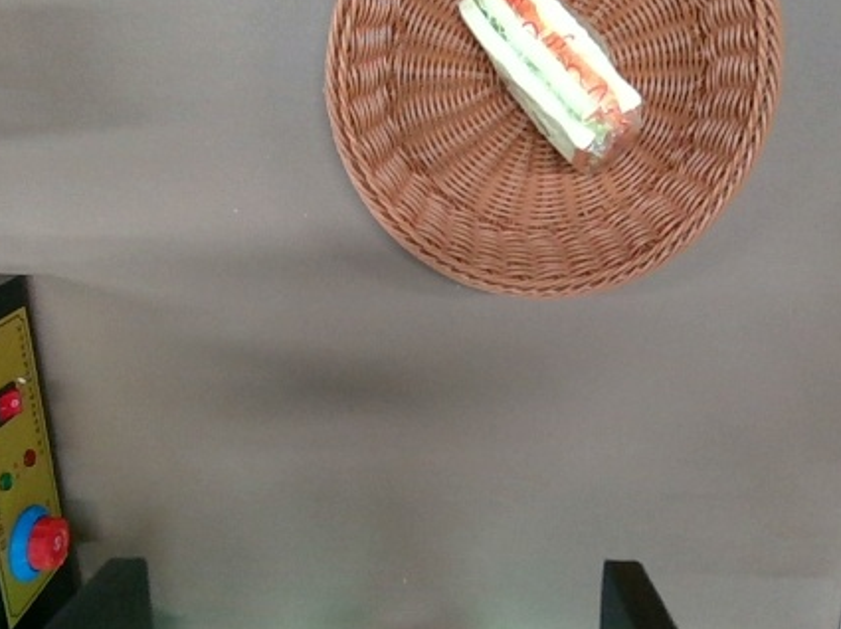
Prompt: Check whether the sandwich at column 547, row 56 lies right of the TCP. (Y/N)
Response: Y

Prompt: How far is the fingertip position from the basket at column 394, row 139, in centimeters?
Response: 42.7 cm

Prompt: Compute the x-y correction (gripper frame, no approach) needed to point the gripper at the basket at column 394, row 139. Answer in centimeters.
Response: left: 1.7 cm / up: 12.0 cm

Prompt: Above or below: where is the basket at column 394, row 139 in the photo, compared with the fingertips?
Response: above

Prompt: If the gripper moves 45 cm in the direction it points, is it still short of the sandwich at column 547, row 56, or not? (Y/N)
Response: N

